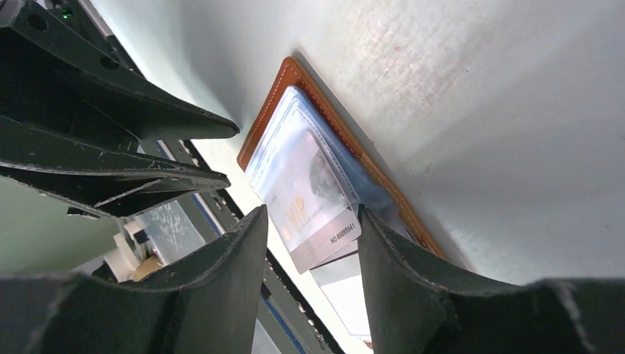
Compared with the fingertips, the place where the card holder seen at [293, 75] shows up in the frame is higher.
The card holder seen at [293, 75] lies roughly 2.6 in from the fingertips.
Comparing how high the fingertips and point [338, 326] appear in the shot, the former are higher.
